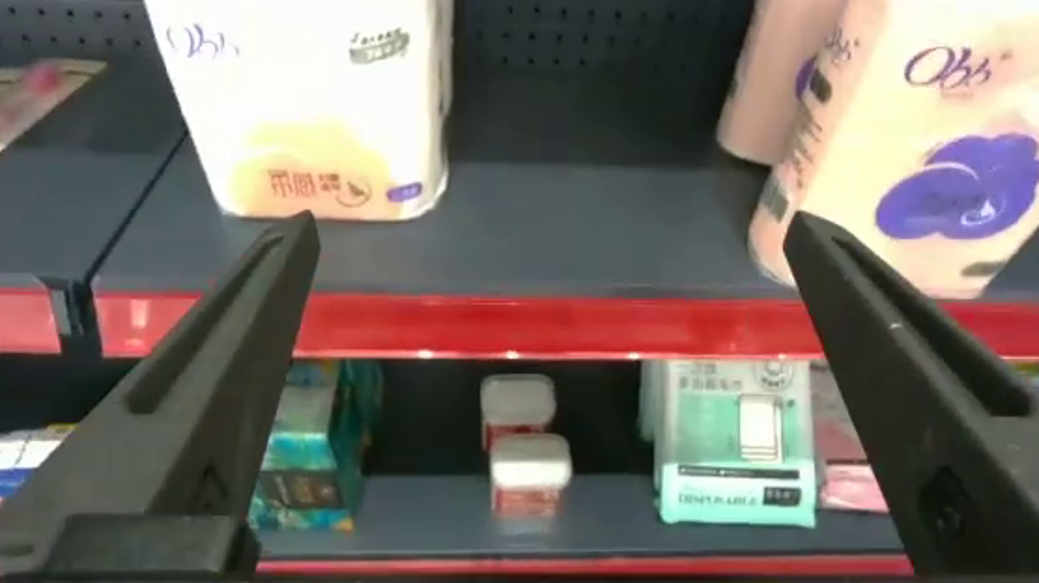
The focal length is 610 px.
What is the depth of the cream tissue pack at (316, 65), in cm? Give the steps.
Physical size ~ 15.8 cm
Endpoints: (165, 65), (443, 65)
Size in pixels = 443 - 165 = 278 px
Depth = focal length * physical size / size in pixels = 610 * 15.8 / 278 = 34.7 cm
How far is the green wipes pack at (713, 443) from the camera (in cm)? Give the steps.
Physical size ~ 17.4 cm
Endpoints: (658, 443), (811, 443)
Size in pixels = 811 - 658 = 153 px
Depth = focal length * physical size / size in pixels = 610 * 17.4 / 153 = 69.4 cm
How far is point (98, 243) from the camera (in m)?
0.381
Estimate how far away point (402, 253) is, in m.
0.392
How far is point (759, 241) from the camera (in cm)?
38.9
